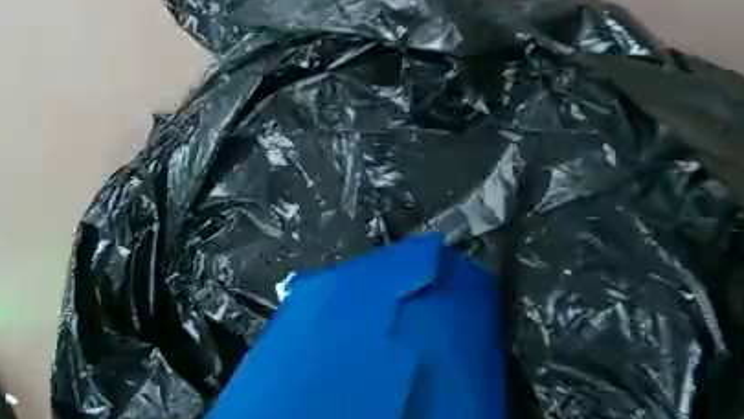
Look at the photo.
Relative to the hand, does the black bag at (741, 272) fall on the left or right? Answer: right
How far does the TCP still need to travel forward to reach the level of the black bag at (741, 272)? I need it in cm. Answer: 4.9 centimeters
